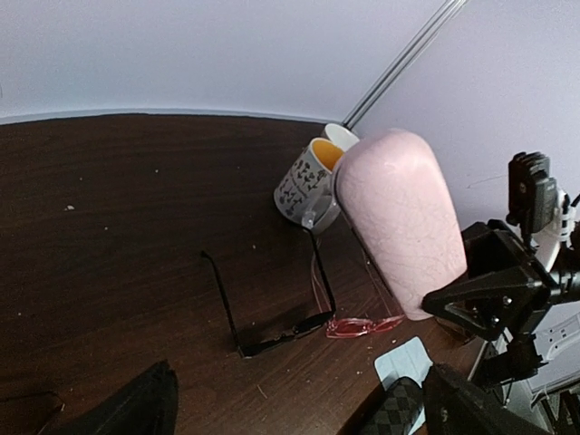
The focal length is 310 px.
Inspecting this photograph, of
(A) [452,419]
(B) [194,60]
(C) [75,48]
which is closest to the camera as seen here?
(A) [452,419]

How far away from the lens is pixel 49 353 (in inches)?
8.11

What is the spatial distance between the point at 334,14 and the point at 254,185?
396 millimetres

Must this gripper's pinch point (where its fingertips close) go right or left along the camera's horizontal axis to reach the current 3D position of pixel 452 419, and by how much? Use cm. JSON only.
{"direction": "right", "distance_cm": 4.6}

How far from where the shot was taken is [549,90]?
1.663ft

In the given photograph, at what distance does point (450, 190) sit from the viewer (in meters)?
0.745

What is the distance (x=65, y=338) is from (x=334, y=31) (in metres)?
0.698

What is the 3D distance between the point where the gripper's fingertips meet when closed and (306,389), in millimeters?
283

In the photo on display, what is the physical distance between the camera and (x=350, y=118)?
0.903 m

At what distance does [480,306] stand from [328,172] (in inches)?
10.59

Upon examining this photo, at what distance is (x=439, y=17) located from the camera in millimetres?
646

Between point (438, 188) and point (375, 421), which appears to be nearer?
point (438, 188)

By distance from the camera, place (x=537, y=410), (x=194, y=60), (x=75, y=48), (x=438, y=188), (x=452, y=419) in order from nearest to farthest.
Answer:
(x=452, y=419) < (x=438, y=188) < (x=75, y=48) < (x=194, y=60) < (x=537, y=410)

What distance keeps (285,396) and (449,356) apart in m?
0.373

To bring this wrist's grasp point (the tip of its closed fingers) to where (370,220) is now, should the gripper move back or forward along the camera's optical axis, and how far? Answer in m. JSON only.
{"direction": "forward", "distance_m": 0.067}

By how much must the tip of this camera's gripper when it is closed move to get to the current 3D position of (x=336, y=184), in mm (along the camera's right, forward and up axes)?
(19, 66, 75)

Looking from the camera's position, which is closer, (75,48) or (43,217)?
(43,217)

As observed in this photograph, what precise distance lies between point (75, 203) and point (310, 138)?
1.711 feet

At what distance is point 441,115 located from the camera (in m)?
0.726

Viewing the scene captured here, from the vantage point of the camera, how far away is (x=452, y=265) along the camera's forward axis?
7.41 inches

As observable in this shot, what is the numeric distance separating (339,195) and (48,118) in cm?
46.0

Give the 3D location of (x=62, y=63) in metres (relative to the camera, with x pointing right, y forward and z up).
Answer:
(-0.341, 0.306, 0.235)

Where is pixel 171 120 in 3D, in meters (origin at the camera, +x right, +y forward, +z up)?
(-0.218, 0.477, 0.183)

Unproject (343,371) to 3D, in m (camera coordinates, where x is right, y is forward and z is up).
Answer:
(0.062, 0.380, -0.195)

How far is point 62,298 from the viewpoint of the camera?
0.795ft

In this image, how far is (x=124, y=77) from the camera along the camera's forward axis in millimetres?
398

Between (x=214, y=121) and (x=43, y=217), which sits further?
(x=214, y=121)
